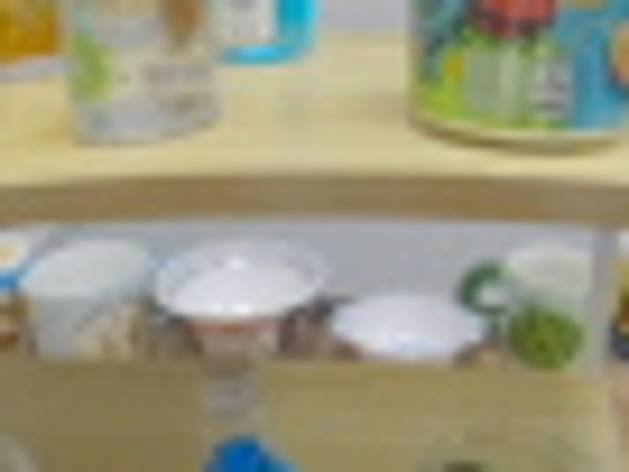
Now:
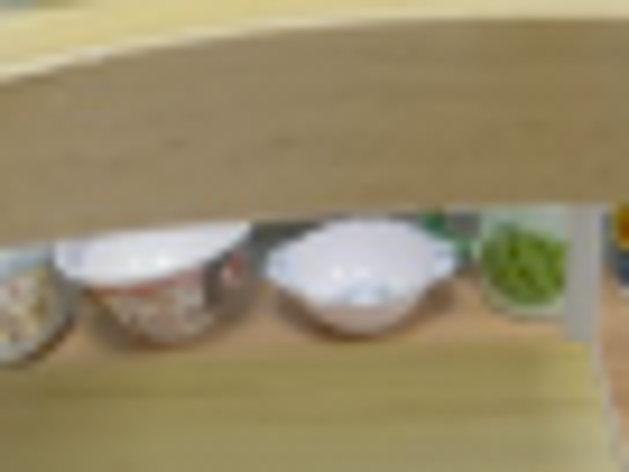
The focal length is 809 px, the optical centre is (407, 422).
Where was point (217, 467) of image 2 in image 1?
[339, 431]
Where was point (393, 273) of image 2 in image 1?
[433, 337]
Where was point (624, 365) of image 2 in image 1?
[616, 422]
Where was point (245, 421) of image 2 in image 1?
[356, 405]
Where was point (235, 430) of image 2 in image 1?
[350, 410]
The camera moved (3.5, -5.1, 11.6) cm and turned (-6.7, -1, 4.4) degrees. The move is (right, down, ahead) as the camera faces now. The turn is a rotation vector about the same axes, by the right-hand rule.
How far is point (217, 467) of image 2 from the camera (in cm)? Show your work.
Match in image 1: (339, 431)
Lens distortion: small
Corrected for the turn = (339, 431) rotated by (6.7, 1, -4.4) degrees = (350, 341)
Parallax in x = 350 - 217 = 133 px
Pixels from centre = 350 - 407 = -57 px
Depth = (focal length · move right - pixels from centre · move ahead) / parallax = (809 · 3.5 - (-57) · 11.6) / 133 = (2831.5 - (-661.2)) / 133 = 3492.7 / 133 = 26.3 cm
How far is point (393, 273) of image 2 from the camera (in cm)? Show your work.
Match in image 1: (433, 337)
Lens distortion: small
Corrected for the turn = (433, 337) rotated by (6.7, 1, -4.4) degrees = (437, 237)
Parallax in x = 437 - 393 = 44 px
Pixels from centre = 437 - 407 = 30 px
Depth = (focal length · move right - pixels from centre · move ahead) / parallax = (809 · 3.5 - 30 · 11.6) / 44 = (2831.5 - 348) / 44 = 2483.5 / 44 = 56.4 cm
